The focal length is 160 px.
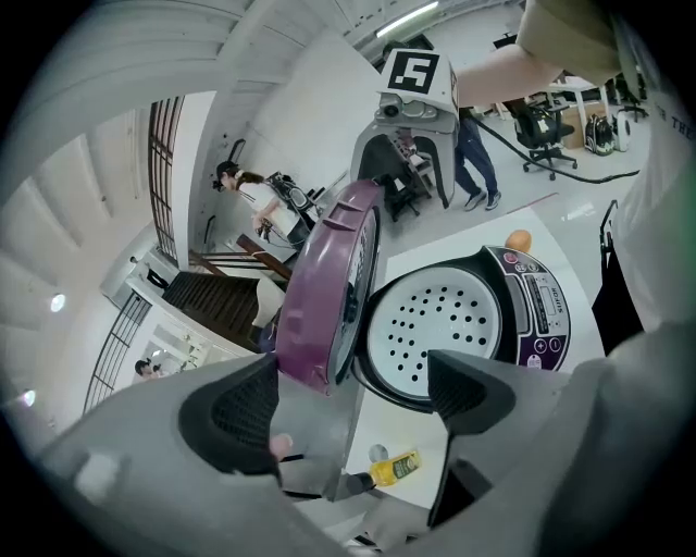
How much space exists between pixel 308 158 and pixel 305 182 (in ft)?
1.448

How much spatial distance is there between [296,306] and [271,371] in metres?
0.036

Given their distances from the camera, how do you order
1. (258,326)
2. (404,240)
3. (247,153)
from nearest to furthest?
(258,326) → (404,240) → (247,153)

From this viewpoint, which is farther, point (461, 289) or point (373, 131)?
point (461, 289)

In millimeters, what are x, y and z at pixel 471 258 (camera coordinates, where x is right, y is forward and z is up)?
(220, 259, 27)

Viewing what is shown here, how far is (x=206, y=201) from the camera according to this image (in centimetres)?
256.8

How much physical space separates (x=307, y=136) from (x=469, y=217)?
100.41 inches

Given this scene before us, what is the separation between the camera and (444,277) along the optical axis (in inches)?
11.74

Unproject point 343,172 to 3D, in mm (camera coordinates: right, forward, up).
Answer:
(-124, 2469, 1670)

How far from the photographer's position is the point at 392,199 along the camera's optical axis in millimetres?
2138

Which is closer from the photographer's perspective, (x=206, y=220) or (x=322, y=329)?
(x=322, y=329)

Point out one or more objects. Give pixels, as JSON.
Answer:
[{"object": "small yellow bottle", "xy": [394, 469]}]

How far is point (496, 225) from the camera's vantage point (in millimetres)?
437

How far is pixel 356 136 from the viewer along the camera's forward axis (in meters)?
2.018

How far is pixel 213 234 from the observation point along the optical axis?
3.713m

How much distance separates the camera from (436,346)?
0.252m

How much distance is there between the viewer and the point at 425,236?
1.799 meters

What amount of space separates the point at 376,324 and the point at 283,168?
319.2 centimetres
